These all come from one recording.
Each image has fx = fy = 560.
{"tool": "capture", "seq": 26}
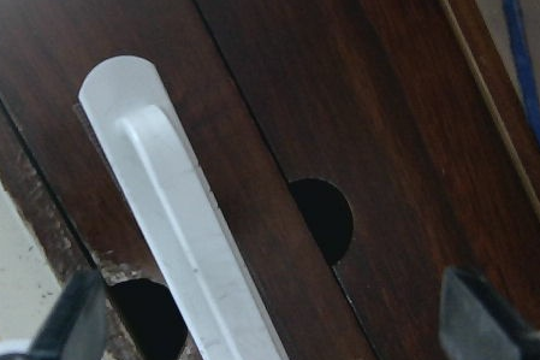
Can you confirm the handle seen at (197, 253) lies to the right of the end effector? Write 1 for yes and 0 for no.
0
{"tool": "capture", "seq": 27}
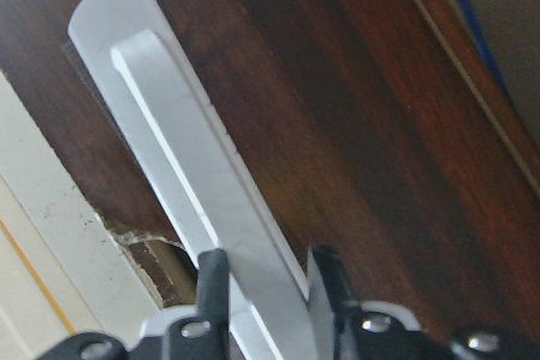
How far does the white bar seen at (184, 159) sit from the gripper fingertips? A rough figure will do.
0.04m
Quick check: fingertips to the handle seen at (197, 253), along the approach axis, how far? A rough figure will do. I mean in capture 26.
0.02m
